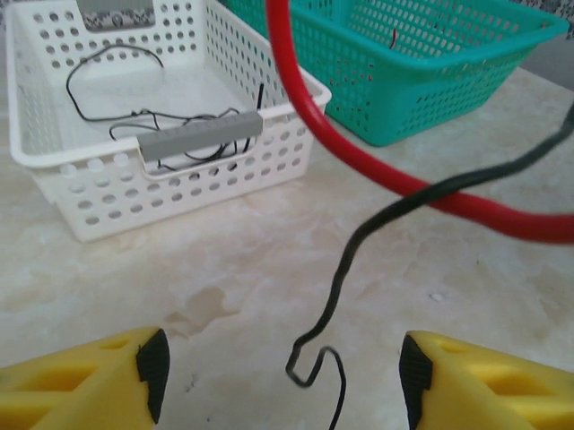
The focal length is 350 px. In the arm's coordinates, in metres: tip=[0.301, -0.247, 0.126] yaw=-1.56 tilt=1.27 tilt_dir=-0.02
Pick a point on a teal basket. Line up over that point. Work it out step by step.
Teal basket: pixel (342, 29)
Spot straight below the gripper: below the image
Offset right in the image ≈ 0.048 m
Offset up in the image ≈ 0.283 m
Image right, in the arm's axes = (cos(yaw), sin(yaw)) = (cos(-1.56), sin(-1.56)) = (0.011, -1.000)
Image up, in the arm's axes = (-sin(yaw), cos(yaw)) = (1.000, 0.011)
Move = offset right × image right + offset up × image up = 0.048 × (0.011, -1.000) + 0.283 × (1.000, 0.011) = (0.284, -0.045) m
Goal = tip + move = (0.301, -0.247) + (0.284, -0.045) = (0.585, -0.292) m
Distance to move = √(0.284² + (-0.045)²) = 0.288 m
Lined up before the move (within 0.02 m)? 0.288 ≥ 0.02, so no
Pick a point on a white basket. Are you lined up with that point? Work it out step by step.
White basket: pixel (96, 178)
Spot straight below the gripper: below the image
Offset right in the image ≈ -0.110 m
Offset up in the image ≈ 0.126 m
Image right, in the arm's axes = (cos(yaw), sin(yaw)) = (cos(-1.56), sin(-1.56)) = (0.011, -1.000)
Image up, in the arm's axes = (-sin(yaw), cos(yaw)) = (1.000, 0.011)
Move = offset right × image right + offset up × image up = -0.110 × (0.011, -1.000) + 0.126 × (1.000, 0.011) = (0.125, 0.111) m
Goal = tip + move = (0.301, -0.247) + (0.125, 0.111) = (0.426, -0.136) m
Distance to move = √(0.125² + 0.111²) = 0.167 m
Lined up (within 0.02 m)? 0.167 ≥ 0.02, so no
